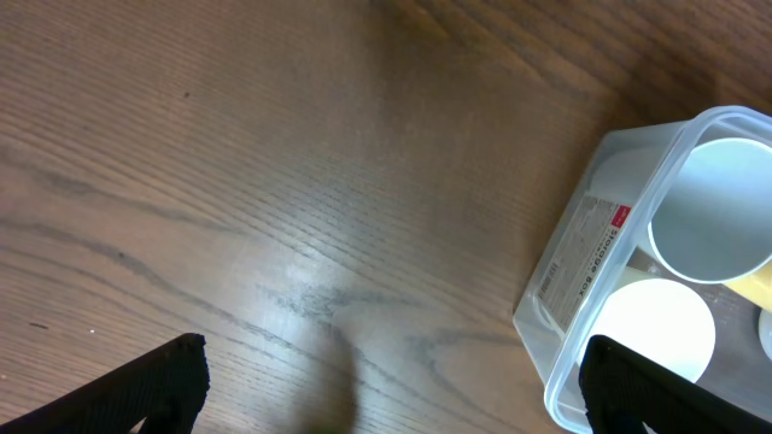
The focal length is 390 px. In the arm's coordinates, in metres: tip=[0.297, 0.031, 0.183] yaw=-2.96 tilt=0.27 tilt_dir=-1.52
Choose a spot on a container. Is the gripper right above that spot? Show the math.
Container: pixel (642, 154)
Spot straight below the gripper: (378, 213)
Offset right in the picture ≈ 0.147 m
Offset up in the picture ≈ 0.046 m
Picture right, in the arm's axes = (cos(yaw), sin(yaw)) = (cos(-2.96), sin(-2.96)) = (-0.984, -0.181)
Picture up, in the arm's axes = (-sin(yaw), cos(yaw)) = (0.181, -0.984)
Move = offset right × picture right + offset up × picture up = 0.147 × (-0.984, -0.181) + 0.046 × (0.181, -0.984) = (-0.136, -0.072) m
New position = tip + move = (0.297, 0.031) + (-0.136, -0.072) = (0.161, -0.041) m
Length of the move = √((-0.136)² + (-0.072)²) = 0.154 m
Lined up (within 0.02 m)? 0.154 ≥ 0.02, so no
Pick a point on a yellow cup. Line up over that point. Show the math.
Yellow cup: pixel (752, 287)
Spot straight below the gripper: (378, 213)
Offset right in the picture ≈ 0.213 m
Offset up in the picture ≈ -0.028 m
Picture right, in the arm's axes = (cos(yaw), sin(yaw)) = (cos(-2.96), sin(-2.96)) = (-0.984, -0.181)
Picture up, in the arm's axes = (-sin(yaw), cos(yaw)) = (0.181, -0.984)
Move = offset right × picture right + offset up × picture up = 0.213 × (-0.984, -0.181) + (-0.028) × (0.181, -0.984) = (-0.215, -0.011) m
New position = tip + move = (0.297, 0.031) + (-0.215, -0.011) = (0.082, 0.020) m
Length of the move = √((-0.215)² + (-0.011)²) = 0.215 m
Already lined up (within 0.02 m)? 0.215 ≥ 0.02, so no
